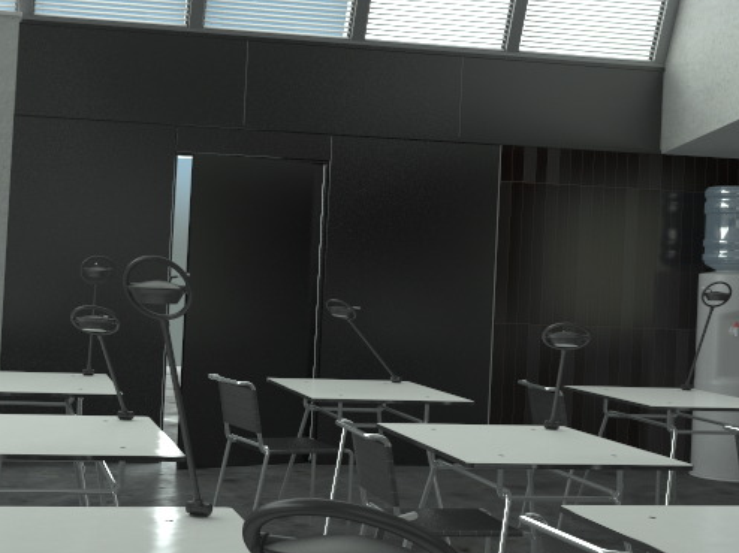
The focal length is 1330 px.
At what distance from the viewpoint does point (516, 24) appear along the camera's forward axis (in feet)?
26.9

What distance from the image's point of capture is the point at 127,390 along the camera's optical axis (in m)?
7.63

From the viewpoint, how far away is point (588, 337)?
14.0ft

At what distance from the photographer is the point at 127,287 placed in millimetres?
2529

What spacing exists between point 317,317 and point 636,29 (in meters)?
2.71

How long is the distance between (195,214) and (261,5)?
1.33 meters

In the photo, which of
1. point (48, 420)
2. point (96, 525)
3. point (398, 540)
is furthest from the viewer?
point (398, 540)

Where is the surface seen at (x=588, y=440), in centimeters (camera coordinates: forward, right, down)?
(447, 72, 54)

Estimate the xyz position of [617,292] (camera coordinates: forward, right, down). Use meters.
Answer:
(8.47, 1.54, 0.09)

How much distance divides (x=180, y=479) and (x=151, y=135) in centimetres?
199

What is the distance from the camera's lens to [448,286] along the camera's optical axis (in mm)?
8166

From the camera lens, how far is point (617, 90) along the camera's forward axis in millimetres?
8461

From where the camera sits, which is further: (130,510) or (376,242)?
(376,242)

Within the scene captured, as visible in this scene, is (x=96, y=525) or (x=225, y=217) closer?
(x=96, y=525)

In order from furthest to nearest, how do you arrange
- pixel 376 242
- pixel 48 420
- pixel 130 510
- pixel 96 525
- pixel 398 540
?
1. pixel 376 242
2. pixel 398 540
3. pixel 48 420
4. pixel 130 510
5. pixel 96 525

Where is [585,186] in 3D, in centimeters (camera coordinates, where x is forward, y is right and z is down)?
(840, 134, -57)

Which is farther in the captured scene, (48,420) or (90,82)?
(90,82)

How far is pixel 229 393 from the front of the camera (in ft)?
18.8

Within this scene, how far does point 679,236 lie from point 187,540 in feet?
21.3

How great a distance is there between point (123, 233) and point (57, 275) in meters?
0.45

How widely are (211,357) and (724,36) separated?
352 cm

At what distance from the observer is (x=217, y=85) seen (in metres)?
7.73

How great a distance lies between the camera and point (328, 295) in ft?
26.1
